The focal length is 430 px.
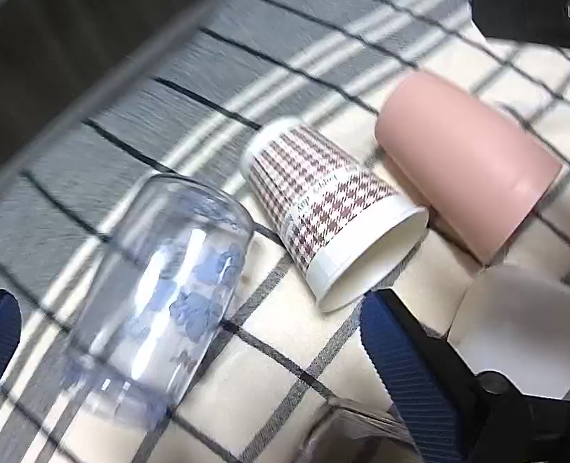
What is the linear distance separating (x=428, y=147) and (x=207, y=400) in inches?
7.28

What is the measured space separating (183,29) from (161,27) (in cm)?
6.9

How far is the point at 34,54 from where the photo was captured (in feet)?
2.089

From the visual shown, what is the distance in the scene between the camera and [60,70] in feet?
2.333

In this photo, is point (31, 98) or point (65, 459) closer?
point (65, 459)

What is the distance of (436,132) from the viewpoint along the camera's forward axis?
225mm

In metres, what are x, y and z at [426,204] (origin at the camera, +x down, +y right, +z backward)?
(-0.015, 0.092, -0.269)

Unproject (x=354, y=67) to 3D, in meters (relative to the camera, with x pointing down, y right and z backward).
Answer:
(-0.122, 0.057, -0.313)

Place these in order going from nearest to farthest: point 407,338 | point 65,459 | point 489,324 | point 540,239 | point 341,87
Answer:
1. point 407,338
2. point 489,324
3. point 65,459
4. point 540,239
5. point 341,87

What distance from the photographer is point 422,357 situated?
90mm

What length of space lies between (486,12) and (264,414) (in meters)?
0.214

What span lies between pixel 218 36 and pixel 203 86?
55 mm

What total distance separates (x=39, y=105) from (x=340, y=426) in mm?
808

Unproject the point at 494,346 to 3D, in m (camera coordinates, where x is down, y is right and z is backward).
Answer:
(0.056, 0.101, -0.183)

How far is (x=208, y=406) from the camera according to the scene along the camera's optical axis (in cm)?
22.8

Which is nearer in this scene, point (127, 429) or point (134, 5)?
point (127, 429)

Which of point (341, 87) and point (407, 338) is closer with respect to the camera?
point (407, 338)

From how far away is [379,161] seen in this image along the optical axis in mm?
281

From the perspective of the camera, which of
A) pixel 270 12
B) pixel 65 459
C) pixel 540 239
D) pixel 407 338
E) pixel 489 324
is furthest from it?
pixel 270 12

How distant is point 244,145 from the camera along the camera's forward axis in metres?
0.291

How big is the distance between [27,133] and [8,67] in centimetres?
16.3

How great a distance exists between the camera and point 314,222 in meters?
0.206

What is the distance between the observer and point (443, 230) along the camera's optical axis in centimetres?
26.3
